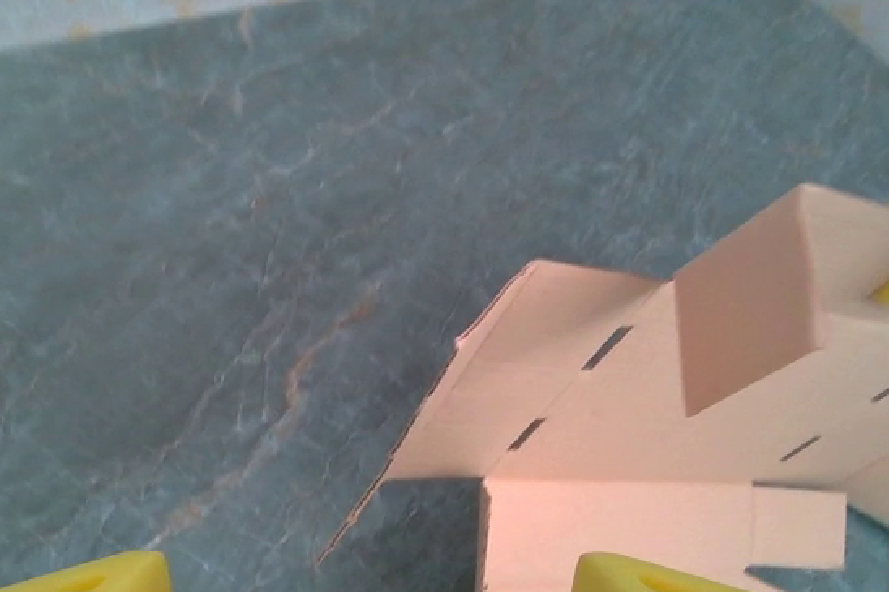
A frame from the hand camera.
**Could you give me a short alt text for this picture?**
A partly unfolded cardboard box lies on a dark, marble-patterned surface, with yellow gripper tips at the bottom edge.

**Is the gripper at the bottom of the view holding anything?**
Nothing that can be seen

**How far is the box at x=614, y=441 displaced sideways from the gripper fingers (cm)? Answer in JSON. Positive means right.**
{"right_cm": 9.2}

**How far forward, along the gripper's axis, is the box at x=614, y=441 from the tips of the jaws (cm)? Answer in JSON.**
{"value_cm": 13.3}

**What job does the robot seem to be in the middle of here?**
Probably folding a cardboard box

